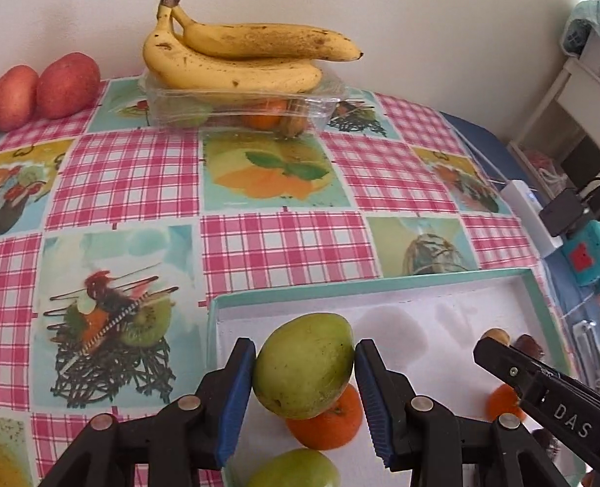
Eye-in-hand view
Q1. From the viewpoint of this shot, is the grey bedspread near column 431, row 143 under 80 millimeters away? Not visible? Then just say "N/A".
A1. N/A

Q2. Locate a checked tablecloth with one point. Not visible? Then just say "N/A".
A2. column 129, row 176

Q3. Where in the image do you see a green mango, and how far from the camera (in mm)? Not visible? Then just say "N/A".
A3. column 303, row 365, 99 millimeters

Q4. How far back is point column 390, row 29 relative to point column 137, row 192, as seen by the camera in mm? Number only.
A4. 138

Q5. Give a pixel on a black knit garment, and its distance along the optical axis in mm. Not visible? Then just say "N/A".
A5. N/A

